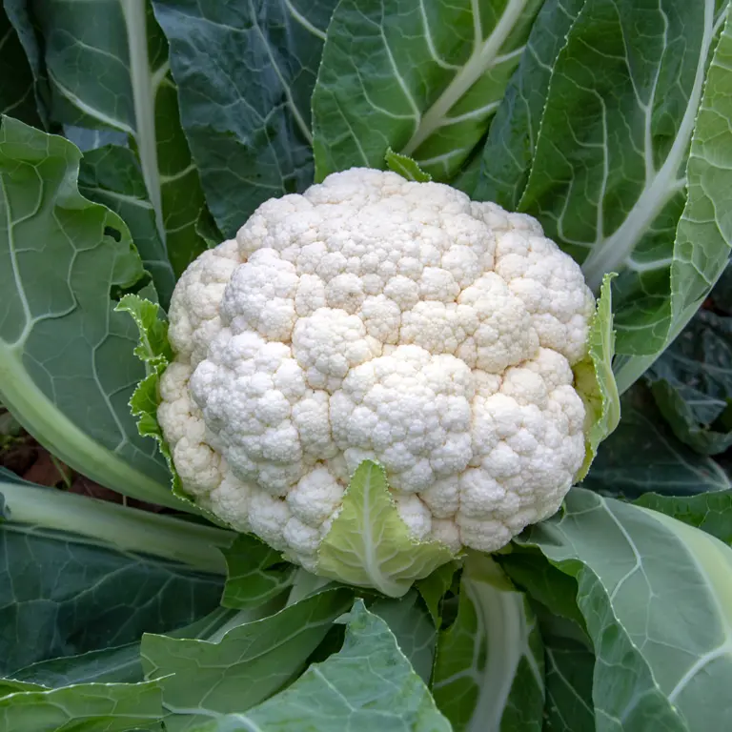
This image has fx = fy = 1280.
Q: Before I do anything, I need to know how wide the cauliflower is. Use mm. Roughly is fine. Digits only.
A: 172
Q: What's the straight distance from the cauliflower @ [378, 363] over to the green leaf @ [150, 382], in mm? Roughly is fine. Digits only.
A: 103
